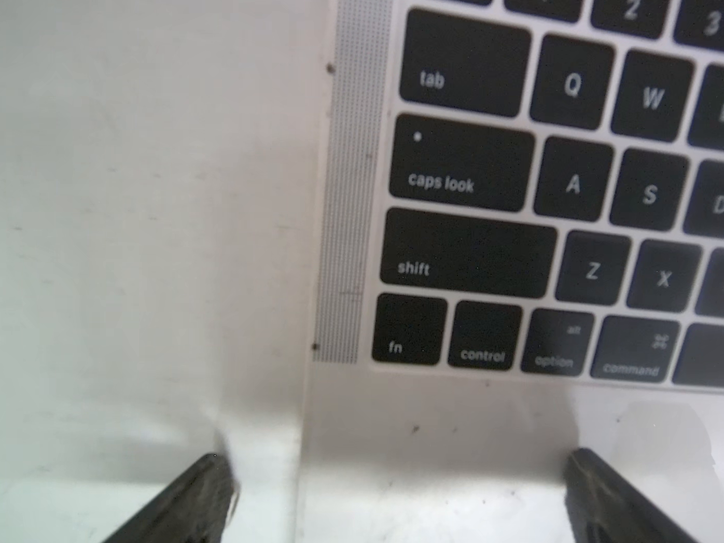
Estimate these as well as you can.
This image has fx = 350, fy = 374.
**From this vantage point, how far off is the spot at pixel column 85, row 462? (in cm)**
About 10.4 cm

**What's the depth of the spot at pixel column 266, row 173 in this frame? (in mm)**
About 84 mm

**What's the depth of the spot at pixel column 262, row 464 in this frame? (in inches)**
About 4.0 in

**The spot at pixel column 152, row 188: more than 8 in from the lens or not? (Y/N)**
N

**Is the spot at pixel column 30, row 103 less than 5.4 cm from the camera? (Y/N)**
N

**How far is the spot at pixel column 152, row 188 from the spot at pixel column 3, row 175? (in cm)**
About 3.2 cm

